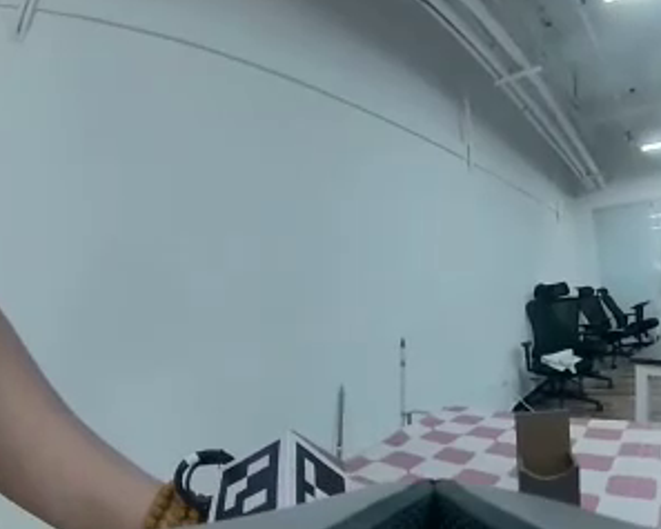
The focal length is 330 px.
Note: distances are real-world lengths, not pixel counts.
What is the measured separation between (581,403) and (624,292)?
298.6 cm

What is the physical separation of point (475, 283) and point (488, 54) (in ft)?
5.189

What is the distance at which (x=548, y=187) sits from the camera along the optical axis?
339.4 centimetres

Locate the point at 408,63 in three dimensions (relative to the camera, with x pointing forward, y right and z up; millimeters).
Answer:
(2006, 434, 1321)

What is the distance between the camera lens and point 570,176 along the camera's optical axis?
4.167 metres

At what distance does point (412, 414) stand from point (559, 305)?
214.3 centimetres

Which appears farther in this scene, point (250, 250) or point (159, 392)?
point (250, 250)

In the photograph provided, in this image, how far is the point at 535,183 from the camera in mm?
3127

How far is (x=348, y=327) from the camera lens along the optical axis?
1.477m

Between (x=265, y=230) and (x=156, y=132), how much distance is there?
513mm

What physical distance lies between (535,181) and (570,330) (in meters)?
1.710

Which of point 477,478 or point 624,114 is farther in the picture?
point 624,114

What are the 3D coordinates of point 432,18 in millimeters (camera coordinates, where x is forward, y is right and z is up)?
(2285, 674, 1961)

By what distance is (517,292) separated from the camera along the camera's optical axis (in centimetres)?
253.9

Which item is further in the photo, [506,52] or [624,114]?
[624,114]

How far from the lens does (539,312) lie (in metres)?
2.570

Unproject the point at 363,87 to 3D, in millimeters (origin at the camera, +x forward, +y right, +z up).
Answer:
(1741, 140, 956)

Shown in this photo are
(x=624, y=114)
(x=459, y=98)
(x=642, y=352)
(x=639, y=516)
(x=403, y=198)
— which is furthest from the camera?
(x=624, y=114)

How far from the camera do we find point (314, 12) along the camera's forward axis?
1594 millimetres

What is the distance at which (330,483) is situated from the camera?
18.9cm

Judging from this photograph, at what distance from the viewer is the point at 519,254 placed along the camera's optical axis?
263.6cm

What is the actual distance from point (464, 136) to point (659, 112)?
364.4 centimetres

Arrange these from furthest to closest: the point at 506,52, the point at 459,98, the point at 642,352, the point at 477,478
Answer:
the point at 459,98 > the point at 506,52 > the point at 642,352 > the point at 477,478
